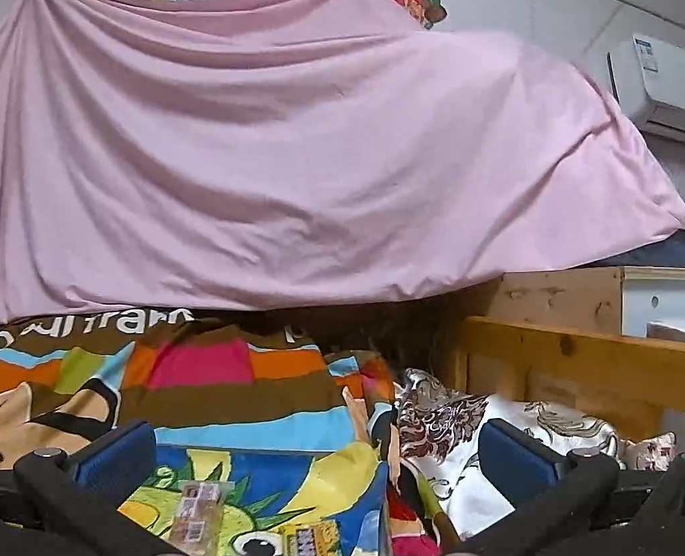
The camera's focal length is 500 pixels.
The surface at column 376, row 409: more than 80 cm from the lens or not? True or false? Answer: False
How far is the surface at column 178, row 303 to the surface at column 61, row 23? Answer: Around 82.2 cm
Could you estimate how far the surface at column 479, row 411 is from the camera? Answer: Around 54.1 cm
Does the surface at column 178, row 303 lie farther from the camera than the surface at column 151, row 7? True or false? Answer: False
